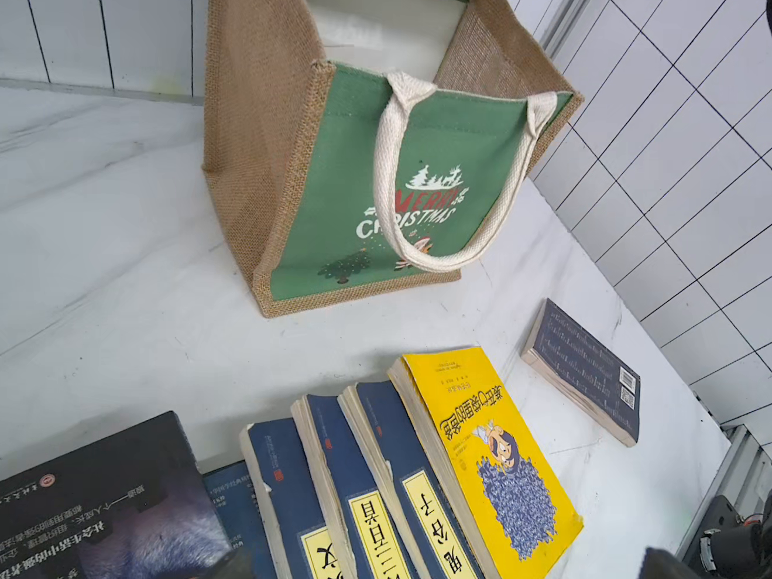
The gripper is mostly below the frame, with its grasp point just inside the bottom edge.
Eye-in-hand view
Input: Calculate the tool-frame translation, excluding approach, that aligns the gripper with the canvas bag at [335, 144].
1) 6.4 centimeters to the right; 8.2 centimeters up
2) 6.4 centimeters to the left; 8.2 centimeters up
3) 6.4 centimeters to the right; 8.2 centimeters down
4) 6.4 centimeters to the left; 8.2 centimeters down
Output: 2
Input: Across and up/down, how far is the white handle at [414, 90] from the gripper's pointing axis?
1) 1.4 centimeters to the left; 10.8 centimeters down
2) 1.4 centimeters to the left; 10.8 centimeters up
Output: 2
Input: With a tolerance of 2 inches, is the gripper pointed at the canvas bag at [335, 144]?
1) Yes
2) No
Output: 2
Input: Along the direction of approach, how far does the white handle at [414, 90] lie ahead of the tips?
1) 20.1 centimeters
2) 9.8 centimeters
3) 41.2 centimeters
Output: 1
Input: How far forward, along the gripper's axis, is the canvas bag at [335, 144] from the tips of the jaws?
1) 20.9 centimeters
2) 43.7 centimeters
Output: 1
